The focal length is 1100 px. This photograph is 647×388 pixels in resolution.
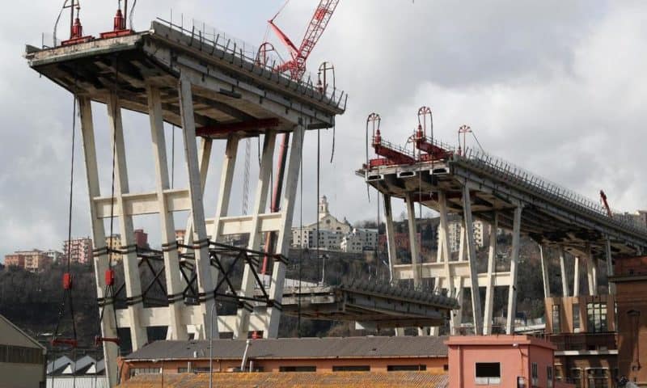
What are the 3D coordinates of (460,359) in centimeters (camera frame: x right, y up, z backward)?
(808, -974, -6469)

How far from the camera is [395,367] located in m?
70.1

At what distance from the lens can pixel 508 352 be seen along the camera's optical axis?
2527 inches

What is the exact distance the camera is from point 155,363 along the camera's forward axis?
7838cm

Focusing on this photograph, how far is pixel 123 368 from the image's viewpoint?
262ft

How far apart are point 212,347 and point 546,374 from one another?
891 inches

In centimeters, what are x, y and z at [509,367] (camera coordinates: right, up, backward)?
(1088, -1012, -6406)

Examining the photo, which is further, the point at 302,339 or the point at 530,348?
the point at 302,339

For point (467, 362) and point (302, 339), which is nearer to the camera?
point (467, 362)

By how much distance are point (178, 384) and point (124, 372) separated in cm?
825

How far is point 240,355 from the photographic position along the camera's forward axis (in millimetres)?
76500

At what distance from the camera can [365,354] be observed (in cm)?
7125

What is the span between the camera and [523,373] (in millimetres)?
63781

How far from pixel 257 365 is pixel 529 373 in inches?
784

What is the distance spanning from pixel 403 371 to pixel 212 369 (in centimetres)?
1248

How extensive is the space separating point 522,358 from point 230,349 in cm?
2315

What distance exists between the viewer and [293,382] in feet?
232

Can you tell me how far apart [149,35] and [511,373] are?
35.9 meters

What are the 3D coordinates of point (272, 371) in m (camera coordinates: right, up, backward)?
(-3.46, -11.96, -74.00)

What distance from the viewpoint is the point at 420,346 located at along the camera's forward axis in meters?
71.3
